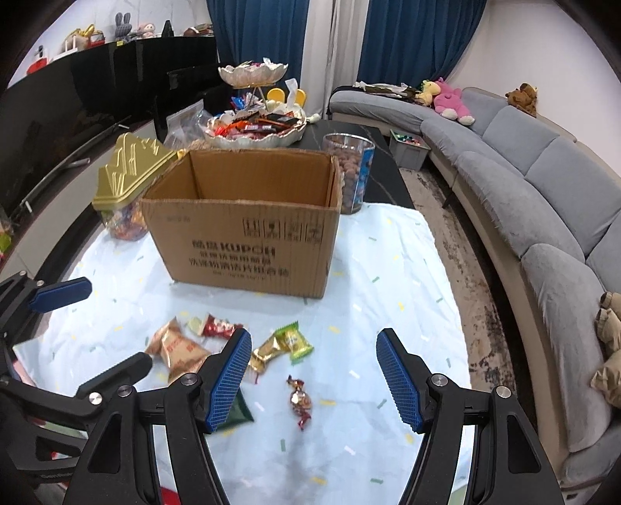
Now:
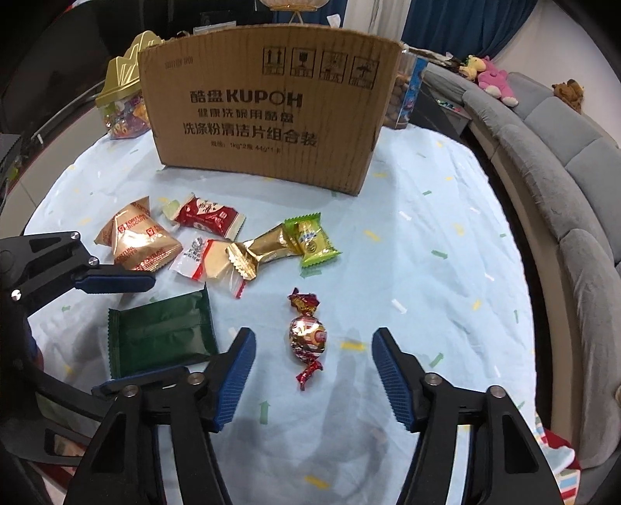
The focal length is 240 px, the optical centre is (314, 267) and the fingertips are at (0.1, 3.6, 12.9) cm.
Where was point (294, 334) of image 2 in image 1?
[292, 402]
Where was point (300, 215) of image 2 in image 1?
[285, 324]
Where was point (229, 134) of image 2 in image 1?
[226, 268]
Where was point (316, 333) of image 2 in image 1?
[304, 399]
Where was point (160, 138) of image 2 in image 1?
[169, 264]
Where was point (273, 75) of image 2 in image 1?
[252, 237]
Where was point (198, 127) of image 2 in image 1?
[201, 262]
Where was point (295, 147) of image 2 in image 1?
[274, 277]
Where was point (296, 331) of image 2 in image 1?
[293, 400]
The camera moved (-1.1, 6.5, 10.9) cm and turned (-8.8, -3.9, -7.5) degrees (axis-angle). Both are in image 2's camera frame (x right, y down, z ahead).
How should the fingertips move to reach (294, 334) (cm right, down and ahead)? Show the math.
In image 1: (292, 402)
Lens distortion: too large to triangulate
Depth ≈ 13.6 cm
Right of the camera = (x - centre x) * depth / focal length = (294 - 314) * 13.6 / 240 = -1.1 cm
Down from the camera = (y - centre y) * depth / focal length = (334 - 267) * 13.6 / 240 = 3.8 cm
Offset = (right, down, depth) - fingertips = (-1.1, 3.8, 13.6) - (0.1, 3.6, 12.9) = (-1.2, 0.2, 0.7) cm
Is that point where the fingertips would close? maybe
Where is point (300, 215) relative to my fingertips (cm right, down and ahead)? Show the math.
In image 1: (285, 324)
Lens distortion: small
Without the rotation = (285, 324) rotated by (8.8, 3.9, 7.5) degrees = (297, 283)
Disparity in y = 283 - 215 = 68 px
Pixels from centre = 283 - 267 = 16 px
Depth = (focal length * move down - pixels from centre * move ahead) / disparity = (240 * 6.5 - 16 * 10.9) / 68 = (1560 - 174.4) / 68 = 1385.6 / 68 = 20.4 cm
Right of the camera = (x - centre x) * depth / focal length = (300 - 314) * 20.4 / 240 = -1.2 cm
Down from the camera = (y - centre y) * depth / focal length = (215 - 267) * 20.4 / 240 = -4.4 cm
Offset = (right, down, depth) - fingertips = (-1.2, -4.4, 20.4) - (0.1, 3.6, 12.9) = (-1.3, -8.0, 7.5) cm
Is that point where the fingertips would close? no
